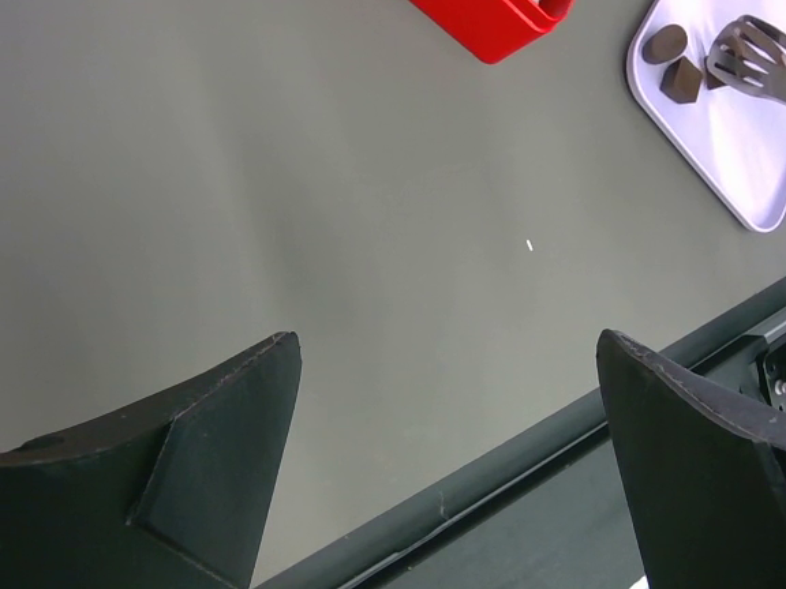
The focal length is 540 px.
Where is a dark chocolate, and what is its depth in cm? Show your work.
Pixel: (669, 42)
Edge pixels: (649, 62), (683, 28)
Size in pixels = √((683 − 649)² + (62 − 28)²) = 48 px
Real size ≈ 3.4 cm
Depth = focal length × real size ÷ size in pixels = 540 × 3.4 ÷ 48 = 38.2 cm
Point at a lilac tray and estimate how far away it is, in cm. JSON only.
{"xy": [747, 145], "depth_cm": 46.8}
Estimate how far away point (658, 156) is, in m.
0.42
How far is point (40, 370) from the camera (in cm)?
23.7
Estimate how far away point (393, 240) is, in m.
0.32
